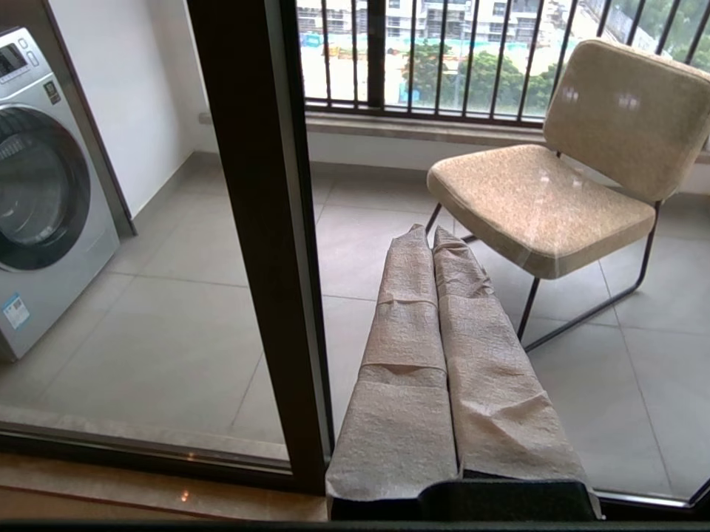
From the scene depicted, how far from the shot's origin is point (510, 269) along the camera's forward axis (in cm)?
167.3

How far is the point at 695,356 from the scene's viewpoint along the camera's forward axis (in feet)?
4.459

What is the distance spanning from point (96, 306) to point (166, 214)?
50.3 centimetres

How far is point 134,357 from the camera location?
1.476 metres

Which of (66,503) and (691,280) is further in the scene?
(691,280)

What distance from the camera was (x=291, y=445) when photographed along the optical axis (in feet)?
3.261

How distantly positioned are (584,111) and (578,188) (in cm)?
26.6

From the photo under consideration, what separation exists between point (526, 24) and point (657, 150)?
72.8 cm

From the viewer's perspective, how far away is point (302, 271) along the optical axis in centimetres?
70.7

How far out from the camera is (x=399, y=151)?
2.063m

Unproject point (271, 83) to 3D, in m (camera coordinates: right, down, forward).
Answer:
(-0.088, -0.194, 0.525)

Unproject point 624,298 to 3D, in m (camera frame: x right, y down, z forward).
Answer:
(0.907, 0.113, 1.543)

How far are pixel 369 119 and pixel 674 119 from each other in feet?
3.794

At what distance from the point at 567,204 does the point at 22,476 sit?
160.8 centimetres

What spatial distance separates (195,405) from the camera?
1.358 metres

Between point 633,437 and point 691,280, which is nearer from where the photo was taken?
point 633,437

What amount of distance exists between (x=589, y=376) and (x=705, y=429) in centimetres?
31.0

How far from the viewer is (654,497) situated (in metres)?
1.043

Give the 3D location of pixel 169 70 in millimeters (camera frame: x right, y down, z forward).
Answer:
(-754, -797, 2031)

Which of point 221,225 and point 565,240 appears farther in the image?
point 221,225

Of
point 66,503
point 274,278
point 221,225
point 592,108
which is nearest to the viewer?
point 274,278

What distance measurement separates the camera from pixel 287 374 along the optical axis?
84.1 cm

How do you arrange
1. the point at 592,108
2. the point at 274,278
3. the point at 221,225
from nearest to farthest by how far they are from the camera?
the point at 274,278 < the point at 592,108 < the point at 221,225
